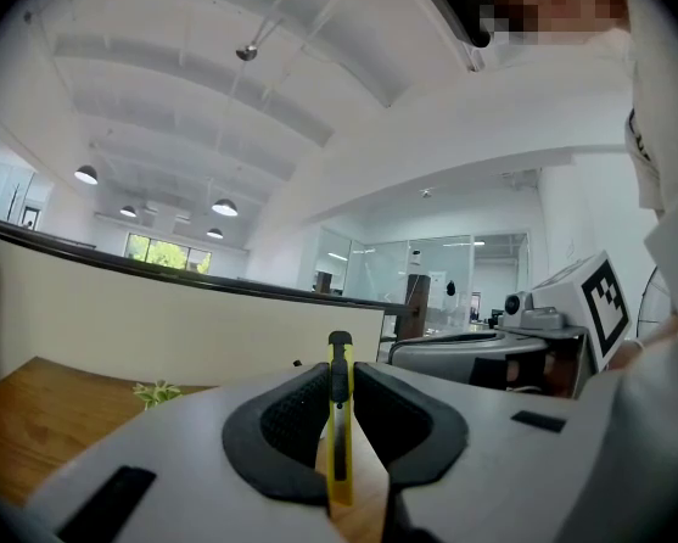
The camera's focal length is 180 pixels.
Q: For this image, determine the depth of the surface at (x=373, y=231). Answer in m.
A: 4.39 metres
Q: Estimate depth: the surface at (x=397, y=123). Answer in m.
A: 1.81 metres
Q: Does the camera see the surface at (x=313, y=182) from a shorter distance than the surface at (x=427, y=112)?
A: No
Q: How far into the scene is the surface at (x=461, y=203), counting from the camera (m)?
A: 2.87 metres
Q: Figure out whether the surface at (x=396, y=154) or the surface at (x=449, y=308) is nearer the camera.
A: The surface at (x=396, y=154)
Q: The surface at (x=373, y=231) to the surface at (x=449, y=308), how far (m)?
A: 2.47 metres
